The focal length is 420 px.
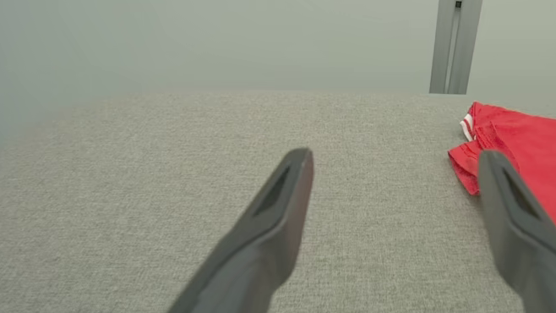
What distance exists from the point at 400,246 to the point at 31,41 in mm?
881

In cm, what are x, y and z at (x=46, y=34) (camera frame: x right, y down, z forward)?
(-43.2, -23.4, 88.7)

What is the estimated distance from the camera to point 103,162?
1.316 feet

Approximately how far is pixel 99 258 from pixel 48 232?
5.4cm

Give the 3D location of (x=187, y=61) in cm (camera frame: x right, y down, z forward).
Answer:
(-17.2, -18.8, 86.5)

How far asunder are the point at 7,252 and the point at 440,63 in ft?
2.35

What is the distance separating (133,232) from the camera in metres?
0.32

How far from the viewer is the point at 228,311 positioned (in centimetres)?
7.0

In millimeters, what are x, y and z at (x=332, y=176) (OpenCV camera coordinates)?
(45, 16, 340)

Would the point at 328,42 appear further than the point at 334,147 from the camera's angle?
Yes

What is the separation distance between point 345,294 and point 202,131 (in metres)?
0.24

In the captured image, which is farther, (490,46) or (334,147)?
(490,46)

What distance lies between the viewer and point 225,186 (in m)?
0.34

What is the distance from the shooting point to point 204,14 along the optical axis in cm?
81.0

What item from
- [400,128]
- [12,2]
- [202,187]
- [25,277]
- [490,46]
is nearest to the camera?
[25,277]

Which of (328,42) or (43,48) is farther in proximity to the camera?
(43,48)

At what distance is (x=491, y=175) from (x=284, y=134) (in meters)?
0.32

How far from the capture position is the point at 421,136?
381 mm

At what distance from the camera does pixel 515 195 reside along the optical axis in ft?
0.28

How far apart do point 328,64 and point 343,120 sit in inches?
16.44

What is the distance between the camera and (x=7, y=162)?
434mm

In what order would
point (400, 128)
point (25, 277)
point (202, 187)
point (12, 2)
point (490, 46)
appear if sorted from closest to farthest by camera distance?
point (25, 277)
point (202, 187)
point (400, 128)
point (490, 46)
point (12, 2)

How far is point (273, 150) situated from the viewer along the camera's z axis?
15.14 inches
